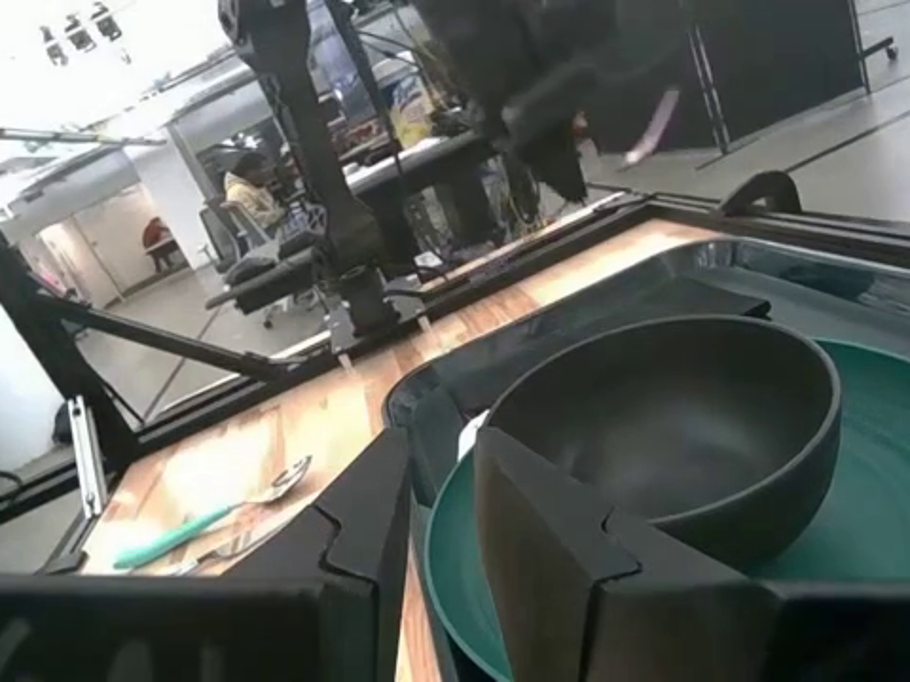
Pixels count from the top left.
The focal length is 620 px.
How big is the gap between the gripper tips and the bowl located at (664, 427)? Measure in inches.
About 10 in.
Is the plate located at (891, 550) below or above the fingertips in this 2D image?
In the 2D image, the plate located at (891, 550) is below the fingertips.
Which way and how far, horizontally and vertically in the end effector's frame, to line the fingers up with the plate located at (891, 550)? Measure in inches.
Shift 8 in right and 4 in down.
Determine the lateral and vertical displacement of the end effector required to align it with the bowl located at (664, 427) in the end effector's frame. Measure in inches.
The gripper should go 6 in right and 4 in down.
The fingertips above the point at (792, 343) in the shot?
No.
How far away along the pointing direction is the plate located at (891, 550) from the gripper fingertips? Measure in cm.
Roughly 10 cm ahead of the tips.
